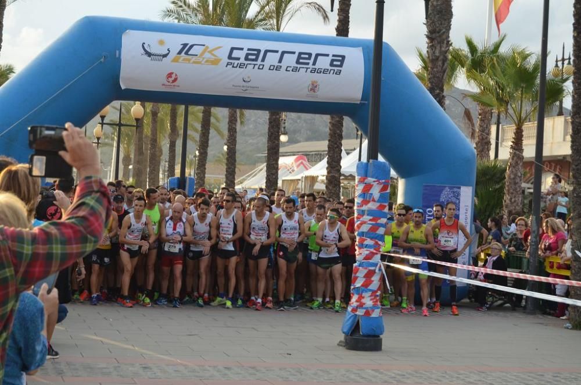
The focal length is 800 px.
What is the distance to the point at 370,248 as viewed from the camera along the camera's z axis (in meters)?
9.70

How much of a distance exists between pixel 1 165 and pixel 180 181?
1782 cm

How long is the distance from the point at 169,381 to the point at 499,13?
26.3m

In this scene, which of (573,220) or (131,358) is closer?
(131,358)

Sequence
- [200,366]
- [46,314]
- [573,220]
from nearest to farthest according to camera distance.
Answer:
[46,314] < [200,366] < [573,220]

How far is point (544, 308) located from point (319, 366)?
24.3 feet

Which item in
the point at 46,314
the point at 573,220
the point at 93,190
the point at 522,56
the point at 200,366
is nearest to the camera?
the point at 93,190

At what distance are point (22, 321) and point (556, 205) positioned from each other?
18.7 m

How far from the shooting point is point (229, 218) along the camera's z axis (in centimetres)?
1312

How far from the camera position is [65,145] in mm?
2674

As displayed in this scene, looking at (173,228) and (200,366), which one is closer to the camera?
(200,366)

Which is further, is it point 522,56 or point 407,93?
point 522,56

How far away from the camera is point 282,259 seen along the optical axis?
13.3 m

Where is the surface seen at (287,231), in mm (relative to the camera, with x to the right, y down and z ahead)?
(-53, 641, 13242)

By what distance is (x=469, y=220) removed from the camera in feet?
47.0

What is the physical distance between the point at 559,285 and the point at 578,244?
1.24m

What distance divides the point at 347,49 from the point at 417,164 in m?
2.38

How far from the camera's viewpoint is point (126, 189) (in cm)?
1473

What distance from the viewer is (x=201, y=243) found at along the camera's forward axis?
42.4 feet

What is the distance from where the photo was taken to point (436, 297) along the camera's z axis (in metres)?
13.9

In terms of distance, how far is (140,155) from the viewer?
40906mm

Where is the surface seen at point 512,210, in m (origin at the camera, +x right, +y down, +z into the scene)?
(6.56, 0.54, 23.61)

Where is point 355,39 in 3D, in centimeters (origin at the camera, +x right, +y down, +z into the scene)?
(114, -266, 1390)
